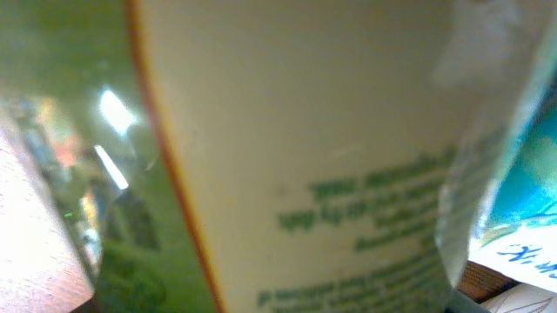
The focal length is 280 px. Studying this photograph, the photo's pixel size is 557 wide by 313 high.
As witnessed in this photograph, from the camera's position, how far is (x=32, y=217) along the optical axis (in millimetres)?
131

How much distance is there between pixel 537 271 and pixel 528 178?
28mm

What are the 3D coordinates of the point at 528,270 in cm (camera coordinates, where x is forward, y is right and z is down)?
(6.6, 5.9, 2.7)

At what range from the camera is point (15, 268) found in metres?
0.155

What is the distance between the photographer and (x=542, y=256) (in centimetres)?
6.2

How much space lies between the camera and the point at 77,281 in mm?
152

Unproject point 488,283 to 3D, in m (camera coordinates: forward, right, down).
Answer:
(0.107, 0.080, 0.048)

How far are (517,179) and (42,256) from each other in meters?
0.199

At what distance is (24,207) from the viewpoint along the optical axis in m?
0.128

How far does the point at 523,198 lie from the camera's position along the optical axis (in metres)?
0.056

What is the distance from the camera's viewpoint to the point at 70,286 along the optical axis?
15.6 cm

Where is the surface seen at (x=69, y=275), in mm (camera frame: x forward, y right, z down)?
(150, -113, 63)

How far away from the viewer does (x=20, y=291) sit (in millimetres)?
167

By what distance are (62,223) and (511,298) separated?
0.186m

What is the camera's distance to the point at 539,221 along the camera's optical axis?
0.187ft
